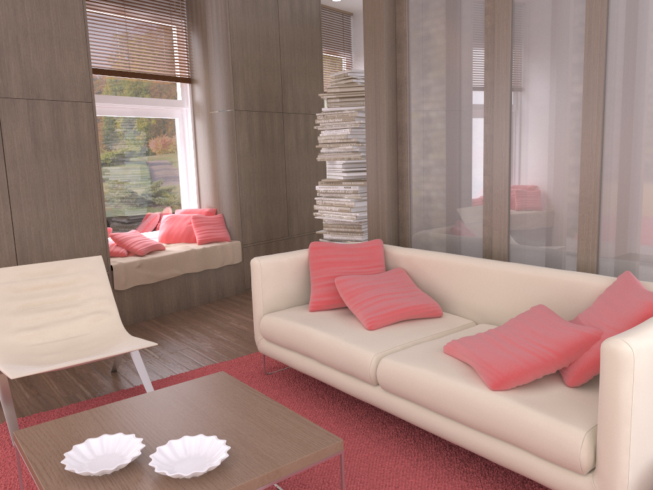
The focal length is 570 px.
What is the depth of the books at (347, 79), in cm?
504.4
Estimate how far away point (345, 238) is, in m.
5.210
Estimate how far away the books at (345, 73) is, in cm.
503.9
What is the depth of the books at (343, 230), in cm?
521.0
